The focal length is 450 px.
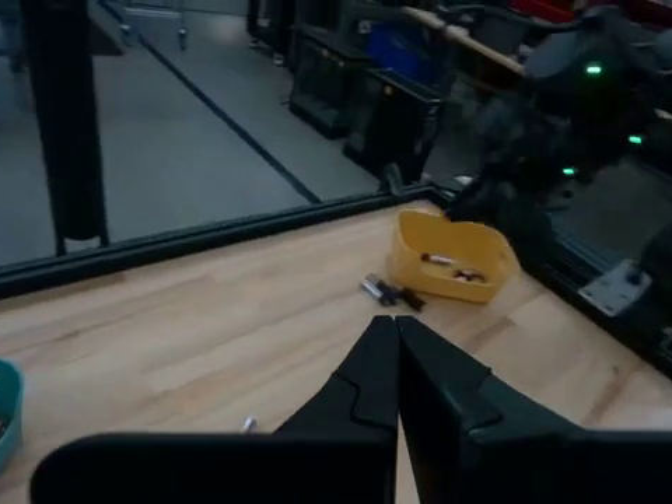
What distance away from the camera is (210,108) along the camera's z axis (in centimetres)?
289.4

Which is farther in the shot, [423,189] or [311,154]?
[311,154]

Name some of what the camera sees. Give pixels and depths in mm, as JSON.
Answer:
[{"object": "teal bin", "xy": [3, 396], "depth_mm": 314}]

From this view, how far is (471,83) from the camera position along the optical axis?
3454mm

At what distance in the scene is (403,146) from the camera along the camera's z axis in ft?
8.166

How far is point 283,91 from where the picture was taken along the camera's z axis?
11.237ft

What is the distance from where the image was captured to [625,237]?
2.703m

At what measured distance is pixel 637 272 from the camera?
2.213 ft

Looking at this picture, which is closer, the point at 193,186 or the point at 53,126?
the point at 53,126

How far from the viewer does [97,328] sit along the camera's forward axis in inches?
16.22

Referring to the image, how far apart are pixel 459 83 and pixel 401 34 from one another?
0.621m

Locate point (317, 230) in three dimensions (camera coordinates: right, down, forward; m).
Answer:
(-0.025, -0.029, 0.614)

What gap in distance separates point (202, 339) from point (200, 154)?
2.132 m

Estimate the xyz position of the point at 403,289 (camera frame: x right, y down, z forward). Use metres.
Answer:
(0.082, 0.045, 0.543)

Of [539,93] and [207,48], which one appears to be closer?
[539,93]

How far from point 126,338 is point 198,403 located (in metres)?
0.095

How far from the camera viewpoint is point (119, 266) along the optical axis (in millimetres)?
472

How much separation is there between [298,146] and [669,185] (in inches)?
119.88
